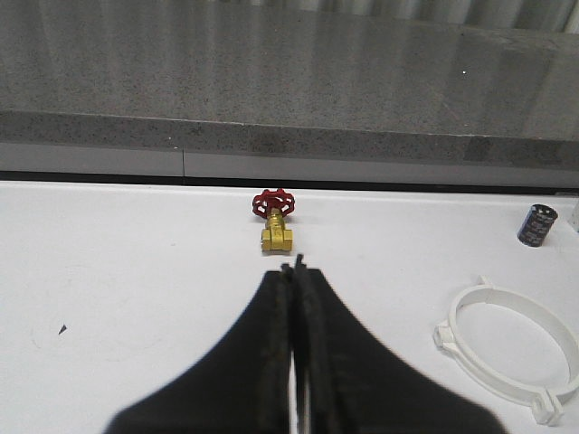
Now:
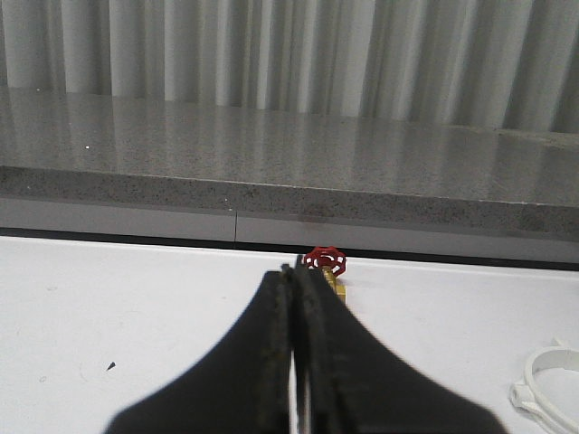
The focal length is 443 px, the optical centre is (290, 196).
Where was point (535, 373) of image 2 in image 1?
[458, 310]
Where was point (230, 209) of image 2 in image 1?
[175, 147]
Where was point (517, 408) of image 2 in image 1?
[439, 347]
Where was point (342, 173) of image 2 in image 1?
[293, 100]
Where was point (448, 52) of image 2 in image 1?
out of view
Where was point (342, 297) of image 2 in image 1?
[289, 242]
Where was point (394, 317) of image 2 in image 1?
[338, 257]
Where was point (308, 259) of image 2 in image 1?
[257, 201]
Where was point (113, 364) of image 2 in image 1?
[64, 327]
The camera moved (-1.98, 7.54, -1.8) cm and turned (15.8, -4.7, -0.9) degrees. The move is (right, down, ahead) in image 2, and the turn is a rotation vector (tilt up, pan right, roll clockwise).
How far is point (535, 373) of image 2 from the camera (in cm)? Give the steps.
In image 1: (458, 310)
Lens distortion: small
With the camera's turn undone = (458, 310) rotated by (-15.8, 4.7, 0.9) degrees = (522, 466)
Parallax in y = 466 - 373 = 93 px
Pixels from centre = 466 - 196 = 270 px
Depth = (focal length · move down - pixels from centre · move ahead) / parallax = (443 · 7.54 - 270 · (-1.8)) / 93 = (3340.22 - (-486)) / 93 = 3826.22 / 93 = 41.1 cm
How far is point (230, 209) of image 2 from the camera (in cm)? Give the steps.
In image 1: (175, 147)
Lens distortion: small
With the camera's turn undone = (175, 147) rotated by (-15.8, 4.7, 0.9) degrees = (212, 268)
Parallax in y = 268 - 209 = 59 px
Pixels from centre = 268 - 196 = 72 px
Depth = (focal length · move down - pixels from centre · move ahead) / parallax = (443 · 7.54 - 72 · (-1.8)) / 59 = (3340.22 - (-129.6)) / 59 = 3469.82 / 59 = 58.8 cm
